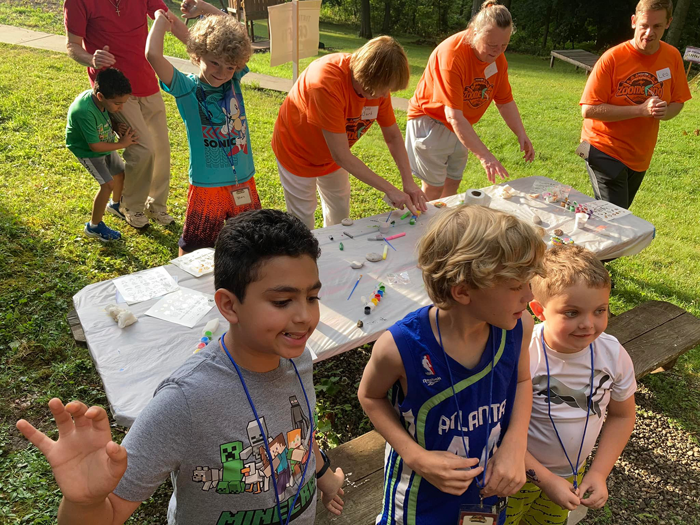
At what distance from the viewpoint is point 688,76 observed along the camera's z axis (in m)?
11.7

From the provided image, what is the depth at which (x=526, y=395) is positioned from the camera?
1641 mm

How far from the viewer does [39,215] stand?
4.69 metres

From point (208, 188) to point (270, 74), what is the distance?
7761 mm

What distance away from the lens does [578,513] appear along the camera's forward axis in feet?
7.53

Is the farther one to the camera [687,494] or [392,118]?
[392,118]

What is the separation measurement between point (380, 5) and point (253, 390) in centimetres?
2184

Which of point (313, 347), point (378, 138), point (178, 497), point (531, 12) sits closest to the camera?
point (178, 497)

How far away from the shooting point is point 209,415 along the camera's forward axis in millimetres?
1242

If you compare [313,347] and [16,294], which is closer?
[313,347]

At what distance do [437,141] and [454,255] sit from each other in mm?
2795

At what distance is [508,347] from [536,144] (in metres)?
6.90

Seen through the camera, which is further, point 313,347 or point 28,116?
point 28,116

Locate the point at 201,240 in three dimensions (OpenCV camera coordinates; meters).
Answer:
(-0.94, -0.14, 3.23)

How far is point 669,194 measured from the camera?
6.36m

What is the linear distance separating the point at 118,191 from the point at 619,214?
4176mm

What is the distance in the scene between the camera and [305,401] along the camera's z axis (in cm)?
146

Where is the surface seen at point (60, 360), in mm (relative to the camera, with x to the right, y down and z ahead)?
(-1833, 618, 3232)

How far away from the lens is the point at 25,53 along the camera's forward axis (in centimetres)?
924

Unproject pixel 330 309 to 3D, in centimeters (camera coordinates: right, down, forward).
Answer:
(-10, 23, 247)

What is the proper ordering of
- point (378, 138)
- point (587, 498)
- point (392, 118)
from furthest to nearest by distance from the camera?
point (378, 138) > point (392, 118) > point (587, 498)

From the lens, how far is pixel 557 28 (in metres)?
18.4

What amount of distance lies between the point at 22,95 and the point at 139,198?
4.32 metres
